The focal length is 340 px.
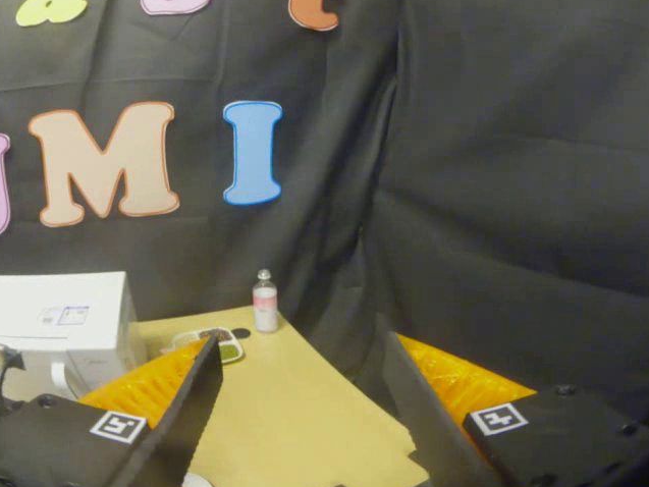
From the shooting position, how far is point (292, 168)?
2.852 ft

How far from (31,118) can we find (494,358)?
4.382ft

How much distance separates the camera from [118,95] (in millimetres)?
570

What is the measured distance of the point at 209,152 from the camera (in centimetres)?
73.4

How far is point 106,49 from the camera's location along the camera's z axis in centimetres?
51.1

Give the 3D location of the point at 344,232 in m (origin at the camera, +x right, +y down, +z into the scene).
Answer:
(0.066, -0.037, 1.033)

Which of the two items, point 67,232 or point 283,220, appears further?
point 283,220

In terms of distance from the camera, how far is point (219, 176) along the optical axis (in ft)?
2.536

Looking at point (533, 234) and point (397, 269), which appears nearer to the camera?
point (533, 234)

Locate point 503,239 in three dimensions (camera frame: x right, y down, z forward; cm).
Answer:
(41.6, 0.4, 67.1)

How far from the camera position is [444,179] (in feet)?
2.584

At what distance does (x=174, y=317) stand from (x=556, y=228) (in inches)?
39.36

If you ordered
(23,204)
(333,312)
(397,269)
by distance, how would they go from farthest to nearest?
(333,312) → (397,269) → (23,204)

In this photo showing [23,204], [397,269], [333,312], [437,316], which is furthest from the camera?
[333,312]

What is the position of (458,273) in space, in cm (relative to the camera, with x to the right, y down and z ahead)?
(34.7, 9.6, 78.8)

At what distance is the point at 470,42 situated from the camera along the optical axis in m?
0.638

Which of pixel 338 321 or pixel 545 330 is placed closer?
pixel 545 330

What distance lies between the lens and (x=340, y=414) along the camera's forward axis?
1.813 ft

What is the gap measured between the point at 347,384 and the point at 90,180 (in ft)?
2.575

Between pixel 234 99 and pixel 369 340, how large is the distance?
3.314ft

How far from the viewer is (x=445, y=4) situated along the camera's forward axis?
0.655 metres

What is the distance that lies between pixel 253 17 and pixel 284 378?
40.09 inches

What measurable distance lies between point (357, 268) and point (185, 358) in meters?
0.986
